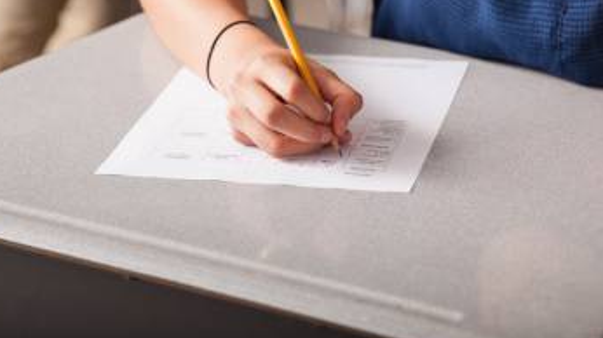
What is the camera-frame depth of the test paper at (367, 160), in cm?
124.0
